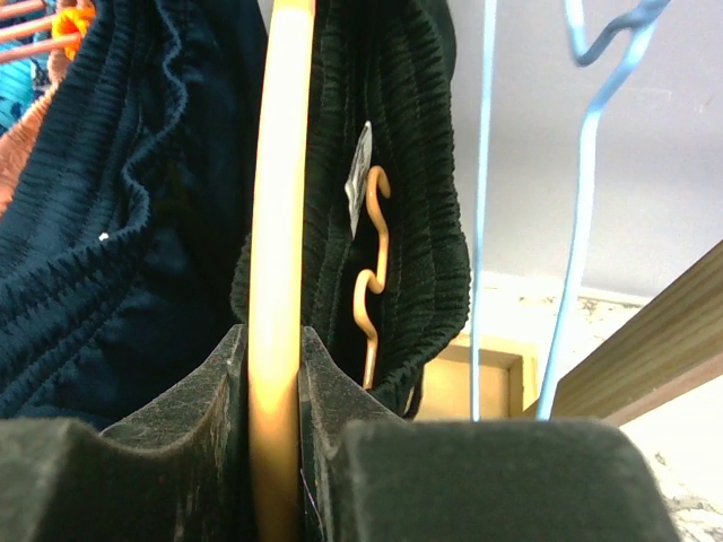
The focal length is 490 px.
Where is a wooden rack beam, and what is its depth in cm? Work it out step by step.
Location: (670, 350)
Opposite edges: (653, 299), (719, 375)
Size in the image = √((719 − 653)² + (375 − 299)²) = 101 px
Actual size ≈ 4.7 cm
Depth = focal length × actual size / size in the image = 490 × 4.7 / 101 = 22.8 cm
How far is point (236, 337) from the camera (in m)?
0.13
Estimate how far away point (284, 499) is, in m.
0.10
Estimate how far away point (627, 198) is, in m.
0.46
